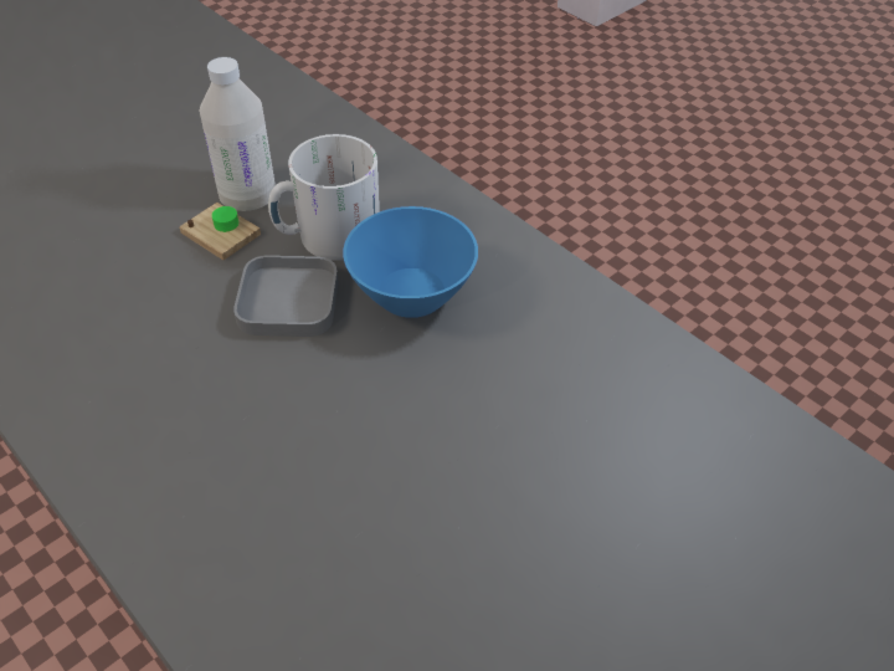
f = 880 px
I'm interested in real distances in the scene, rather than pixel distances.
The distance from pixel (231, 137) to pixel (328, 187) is 13.3 centimetres.
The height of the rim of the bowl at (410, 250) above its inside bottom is 5.6 centimetres.
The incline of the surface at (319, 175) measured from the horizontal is 89 degrees.
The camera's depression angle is 48 degrees.
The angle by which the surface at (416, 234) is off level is 62 degrees.
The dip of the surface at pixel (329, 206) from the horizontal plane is 90 degrees.
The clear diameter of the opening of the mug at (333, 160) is 8.3 centimetres.
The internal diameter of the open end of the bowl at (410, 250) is 12.6 centimetres.
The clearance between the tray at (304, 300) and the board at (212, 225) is 3.8 centimetres.
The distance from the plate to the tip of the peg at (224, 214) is 1.4 centimetres.
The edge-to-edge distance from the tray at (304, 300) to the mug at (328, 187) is 1.5 centimetres.
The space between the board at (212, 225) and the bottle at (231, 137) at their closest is 0.7 centimetres.
